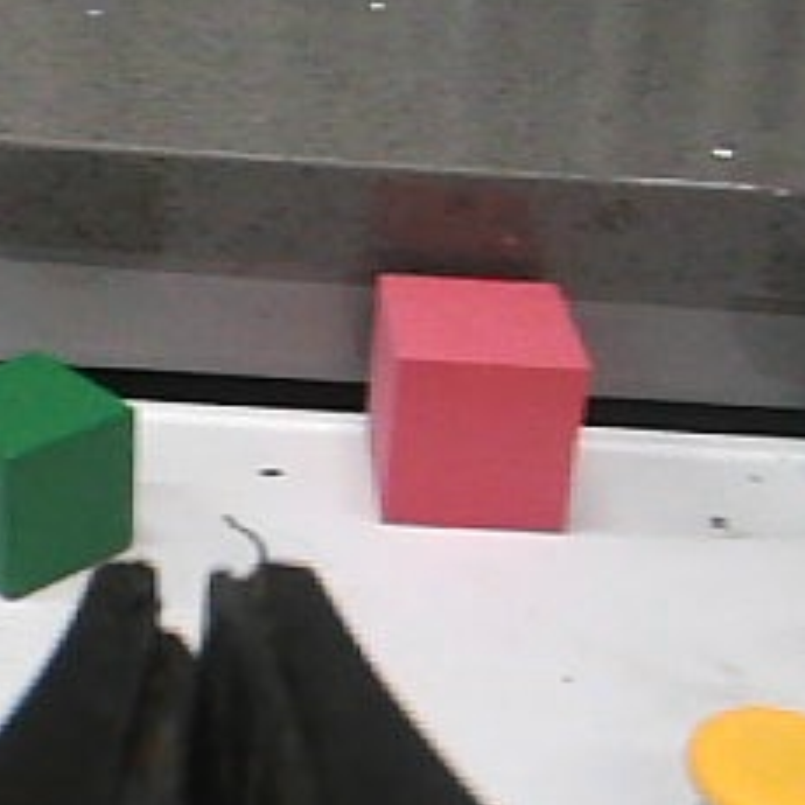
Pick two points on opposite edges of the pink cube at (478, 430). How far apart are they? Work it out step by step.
Physical size ~ 8.0 cm
Endpoints: (475, 527), (484, 282)
Size in the image = sqrt((484 - 475)**2 + (527 - 282)**2) = 245 px
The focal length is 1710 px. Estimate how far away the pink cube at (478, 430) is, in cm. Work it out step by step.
Depth = focal length * physical size / size in the image = 1710 * 8.0 / 245 = 55.8 cm
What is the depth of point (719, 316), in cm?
58.8
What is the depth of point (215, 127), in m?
0.589
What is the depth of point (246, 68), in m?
0.649
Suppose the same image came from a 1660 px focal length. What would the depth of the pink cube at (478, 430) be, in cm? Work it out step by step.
Depth = focal length * physical size / size in the image = 1660 * 8.0 / 245 = 54.2 cm
